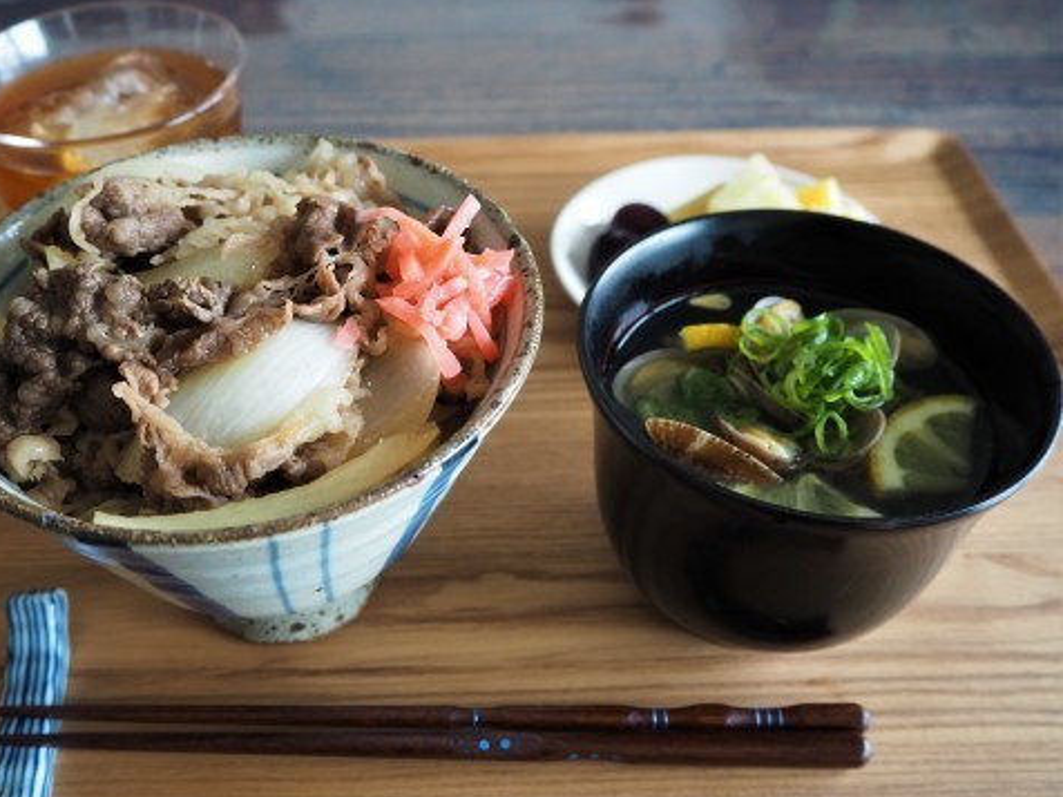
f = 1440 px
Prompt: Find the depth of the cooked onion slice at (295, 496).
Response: It's roughly 32.3 cm from the lens.

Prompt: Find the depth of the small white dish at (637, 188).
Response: It's roughly 52.8 cm from the lens.

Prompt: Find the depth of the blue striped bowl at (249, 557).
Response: It's roughly 31.1 cm from the lens.

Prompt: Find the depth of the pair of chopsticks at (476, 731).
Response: It's roughly 35.2 cm from the lens.

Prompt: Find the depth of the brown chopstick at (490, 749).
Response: It's roughly 34.8 cm from the lens.

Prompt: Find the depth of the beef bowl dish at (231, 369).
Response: It's roughly 33.4 cm from the lens.

